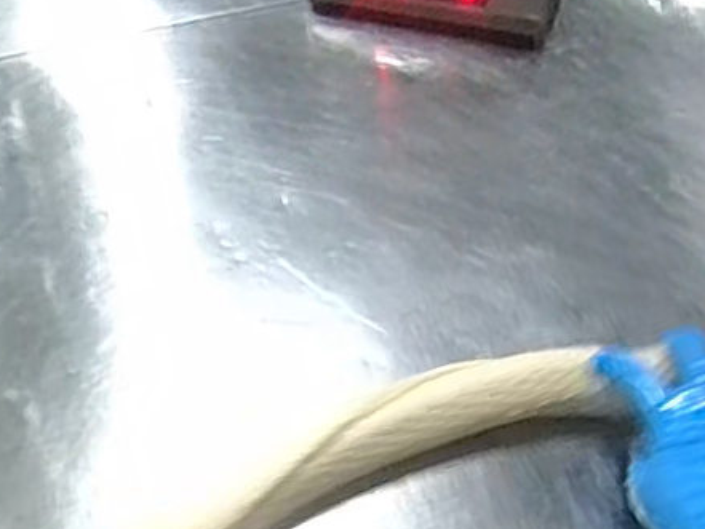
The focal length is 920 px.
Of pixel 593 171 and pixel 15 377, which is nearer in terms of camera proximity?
pixel 15 377

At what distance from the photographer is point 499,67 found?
0.85m

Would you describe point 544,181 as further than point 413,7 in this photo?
No

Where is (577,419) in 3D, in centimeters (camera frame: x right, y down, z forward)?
(14.8, 10.3, 62.6)

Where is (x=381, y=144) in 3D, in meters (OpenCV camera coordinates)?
(0.023, -0.101, 0.783)

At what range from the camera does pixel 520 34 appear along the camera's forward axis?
0.87m

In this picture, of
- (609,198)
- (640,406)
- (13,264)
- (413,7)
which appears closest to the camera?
(640,406)

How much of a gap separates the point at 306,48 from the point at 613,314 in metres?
0.37

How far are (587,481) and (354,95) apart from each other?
0.39m

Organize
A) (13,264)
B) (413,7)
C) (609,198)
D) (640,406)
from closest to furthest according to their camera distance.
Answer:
1. (640,406)
2. (13,264)
3. (609,198)
4. (413,7)

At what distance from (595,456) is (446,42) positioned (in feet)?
1.41

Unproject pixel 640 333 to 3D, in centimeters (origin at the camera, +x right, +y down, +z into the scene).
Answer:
(20.4, 5.0, 68.2)

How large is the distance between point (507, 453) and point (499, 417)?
0.03m

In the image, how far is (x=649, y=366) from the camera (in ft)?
1.98

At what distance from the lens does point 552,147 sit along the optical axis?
31.35 inches

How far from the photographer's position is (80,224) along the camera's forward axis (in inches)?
27.18

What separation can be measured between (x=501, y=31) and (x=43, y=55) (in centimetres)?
42.1

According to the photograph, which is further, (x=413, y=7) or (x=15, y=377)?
(x=413, y=7)

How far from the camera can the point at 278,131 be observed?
77.6cm

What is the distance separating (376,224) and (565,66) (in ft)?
0.84

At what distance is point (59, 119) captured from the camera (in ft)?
2.51

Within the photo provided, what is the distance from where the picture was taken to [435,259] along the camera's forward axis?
70.7 cm

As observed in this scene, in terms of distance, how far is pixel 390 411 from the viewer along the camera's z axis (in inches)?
22.82
